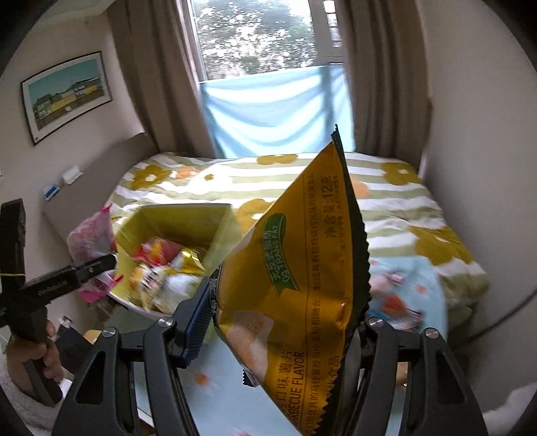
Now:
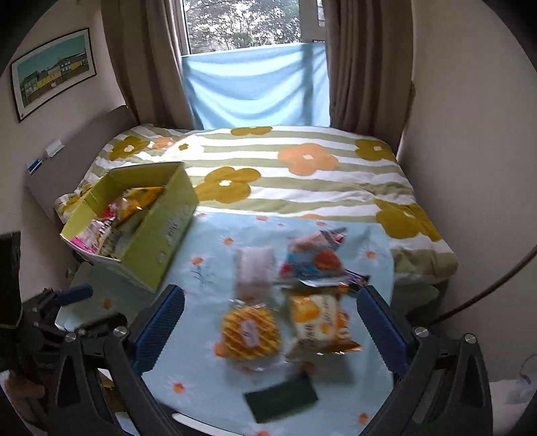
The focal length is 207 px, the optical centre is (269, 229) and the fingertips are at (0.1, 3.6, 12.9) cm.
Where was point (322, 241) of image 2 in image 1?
[387, 287]
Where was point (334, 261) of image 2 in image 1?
[398, 303]
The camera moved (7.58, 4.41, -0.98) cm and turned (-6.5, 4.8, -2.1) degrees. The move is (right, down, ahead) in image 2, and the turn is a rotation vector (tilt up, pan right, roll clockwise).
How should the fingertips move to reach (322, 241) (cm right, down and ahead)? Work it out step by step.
In image 1: (387, 287)
Lens distortion: too large to triangulate
Depth ≈ 30.2 cm
Right of the camera ≈ 7.9 cm
Down from the camera ≈ 1.9 cm
Offset = (right, down, depth) − fingertips = (7.9, 1.9, 30.2) − (0.1, 3.6, 12.9) = (7.8, -1.7, 17.3) cm
Between the fingers? no
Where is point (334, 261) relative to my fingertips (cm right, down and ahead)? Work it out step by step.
In image 1: (398, 303)
Lens distortion: too large to triangulate
Depth ≈ 28.1 cm
Right of the camera ≈ 9.4 cm
Down from the camera ≈ 4.5 cm
Offset = (right, down, depth) − fingertips = (9.4, 4.5, 28.1) − (0.1, 3.6, 12.9) = (9.3, 0.9, 15.2) cm
Between the fingers? no
